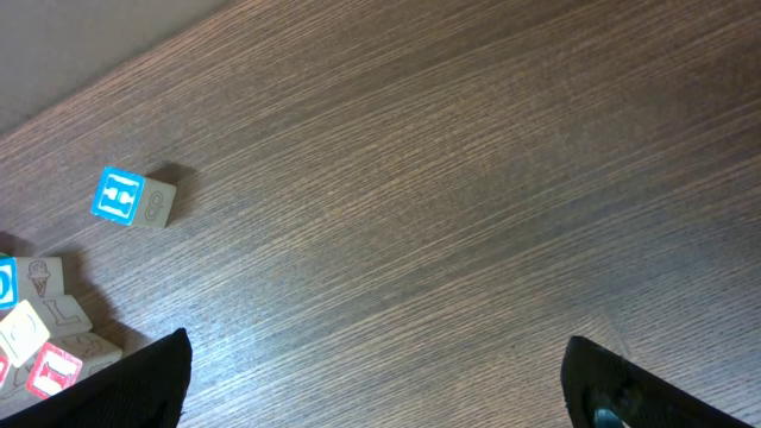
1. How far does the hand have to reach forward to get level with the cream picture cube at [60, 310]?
roughly 121 millimetres
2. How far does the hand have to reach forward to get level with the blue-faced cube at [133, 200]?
roughly 137 millimetres
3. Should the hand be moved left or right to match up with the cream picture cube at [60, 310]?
left
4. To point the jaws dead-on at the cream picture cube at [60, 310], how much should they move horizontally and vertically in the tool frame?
202 millimetres to the left, then 86 millimetres down
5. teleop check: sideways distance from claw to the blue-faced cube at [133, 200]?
145 millimetres to the left
